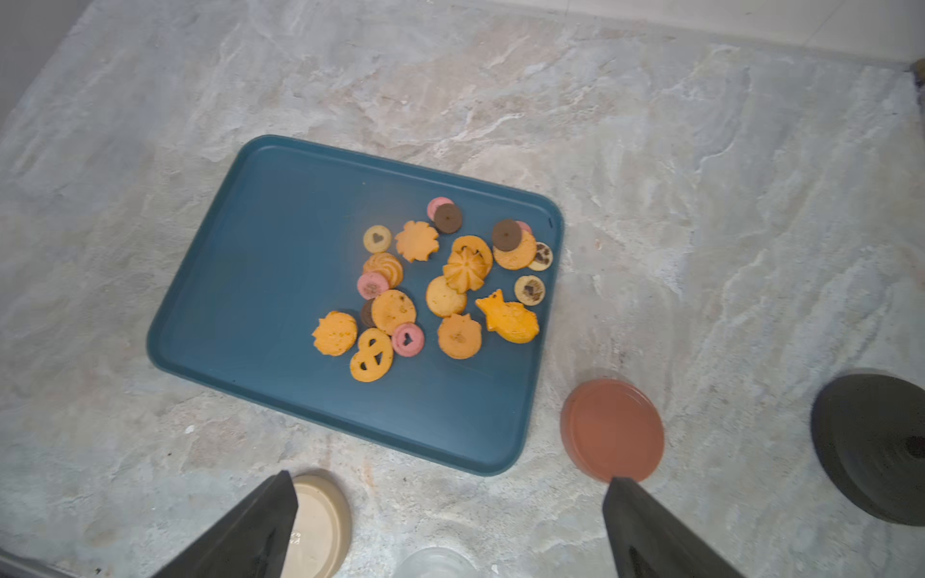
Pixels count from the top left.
the terracotta lid ahead of fingertips along the gripper's axis: 148 millimeters
the terracotta lid horizontal side vs hand: Right
